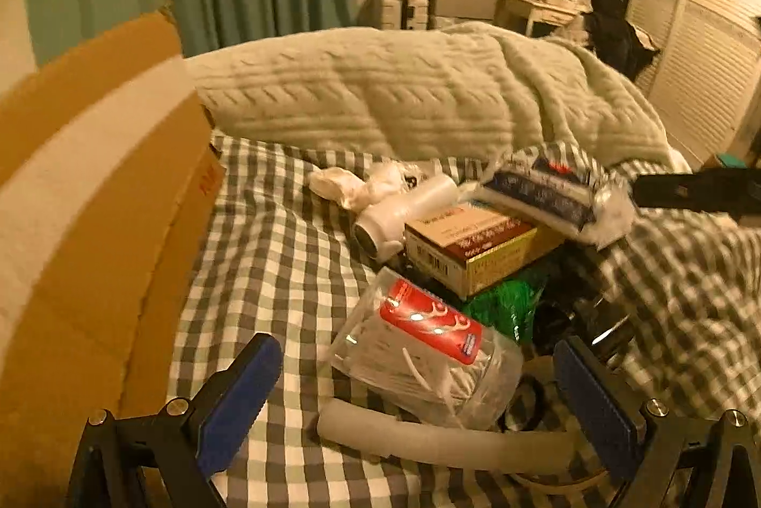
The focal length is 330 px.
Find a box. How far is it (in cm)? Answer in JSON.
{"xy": [470, 247], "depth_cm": 17.5}
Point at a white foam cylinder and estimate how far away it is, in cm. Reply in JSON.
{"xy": [368, 431], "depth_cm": 13.3}
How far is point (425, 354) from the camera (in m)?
0.139
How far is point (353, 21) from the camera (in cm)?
168.2
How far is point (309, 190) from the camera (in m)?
0.288
